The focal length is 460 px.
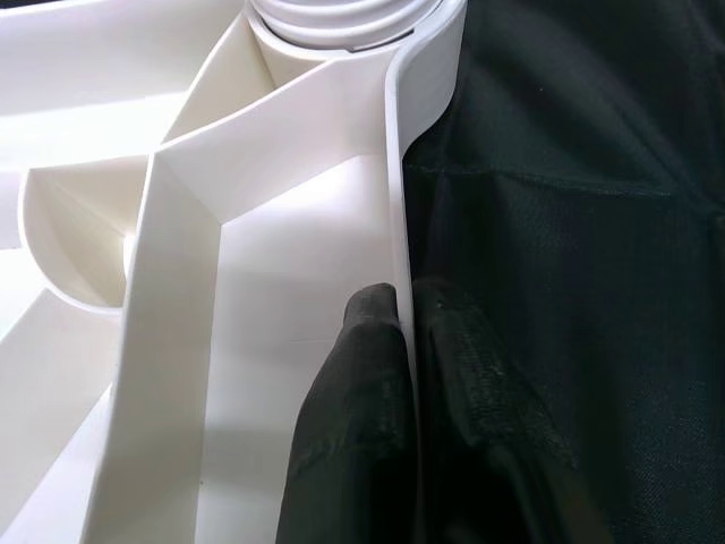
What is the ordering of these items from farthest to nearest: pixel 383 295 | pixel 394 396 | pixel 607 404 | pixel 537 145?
pixel 537 145 → pixel 607 404 → pixel 383 295 → pixel 394 396

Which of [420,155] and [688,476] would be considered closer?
[688,476]

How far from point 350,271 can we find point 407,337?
0.200 feet

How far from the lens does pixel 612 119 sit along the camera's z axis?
13.5 cm

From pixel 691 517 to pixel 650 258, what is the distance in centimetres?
5.8

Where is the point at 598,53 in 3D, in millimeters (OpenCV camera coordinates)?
(73, -69, 144)

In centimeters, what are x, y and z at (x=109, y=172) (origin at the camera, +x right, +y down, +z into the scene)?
(-7.6, -2.9, 13.4)

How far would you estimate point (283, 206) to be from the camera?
15.0cm

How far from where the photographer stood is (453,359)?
6.4cm

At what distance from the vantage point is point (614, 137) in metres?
0.133

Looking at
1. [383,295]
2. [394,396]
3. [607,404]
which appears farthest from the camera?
[607,404]

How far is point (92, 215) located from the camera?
5.77 inches

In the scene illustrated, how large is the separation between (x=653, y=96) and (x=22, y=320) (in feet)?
0.620

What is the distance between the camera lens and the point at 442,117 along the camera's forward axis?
144 mm

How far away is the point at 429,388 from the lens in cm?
6.7

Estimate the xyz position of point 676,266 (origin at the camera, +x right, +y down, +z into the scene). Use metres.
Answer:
(0.077, -0.001, 0.114)

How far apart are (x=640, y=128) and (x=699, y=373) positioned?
0.071 meters

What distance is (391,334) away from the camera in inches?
2.73

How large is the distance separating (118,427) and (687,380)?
0.122 m

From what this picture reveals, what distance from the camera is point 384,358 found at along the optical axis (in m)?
0.064

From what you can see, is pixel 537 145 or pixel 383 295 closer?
pixel 383 295

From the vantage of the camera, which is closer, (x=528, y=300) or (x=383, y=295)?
(x=383, y=295)
